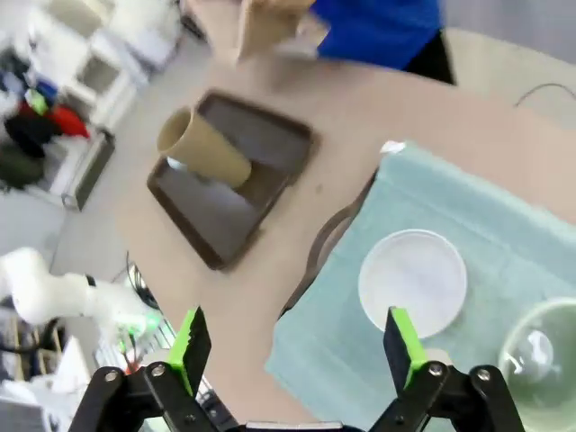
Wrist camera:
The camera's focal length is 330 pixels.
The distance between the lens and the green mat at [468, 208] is 341 millimetres.
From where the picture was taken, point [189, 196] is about 655 millimetres away.
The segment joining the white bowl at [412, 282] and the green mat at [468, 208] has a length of 108 millimetres.
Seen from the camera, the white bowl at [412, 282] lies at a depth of 344 millimetres.
